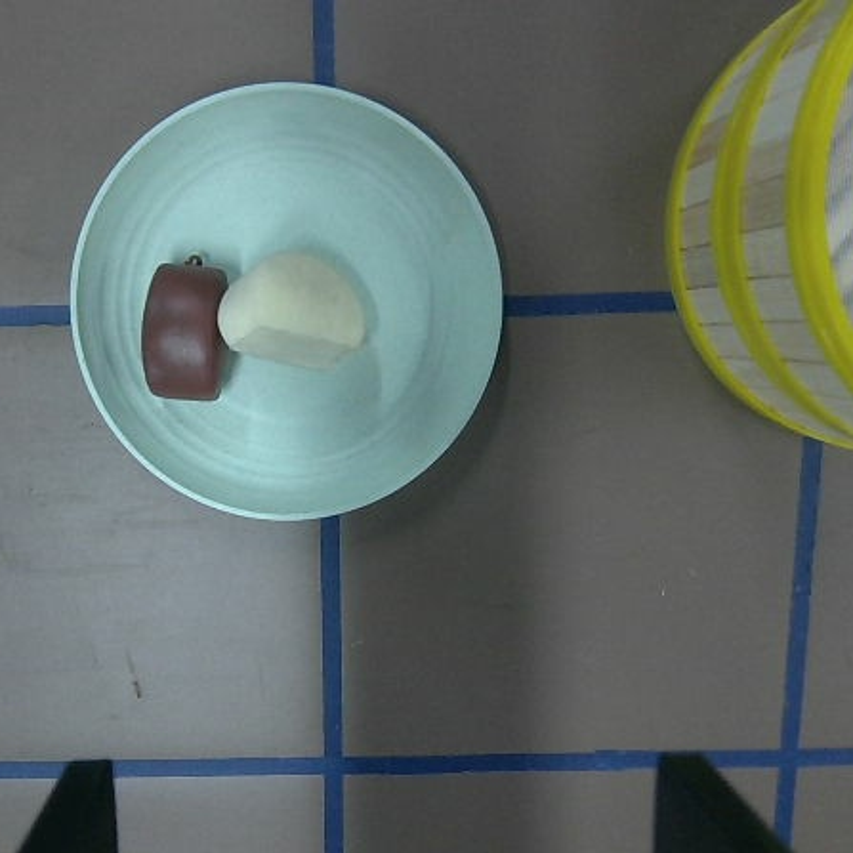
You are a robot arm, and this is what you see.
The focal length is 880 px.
Question: How far should I advance the hand so its fingertips are level with the plate at x=264, y=170?
[a] 12.9 cm
[b] 8.8 cm
[c] 27.8 cm
[d] 18.9 cm
Answer: c

Question: What's the left-right and up-down distance between where the gripper is pointing and the plate at x=264, y=170?
[a] 3.5 cm to the left, 16.7 cm up
[b] 3.5 cm to the right, 16.7 cm up
[c] 3.5 cm to the left, 16.7 cm down
[d] 3.5 cm to the right, 16.7 cm down
Answer: a

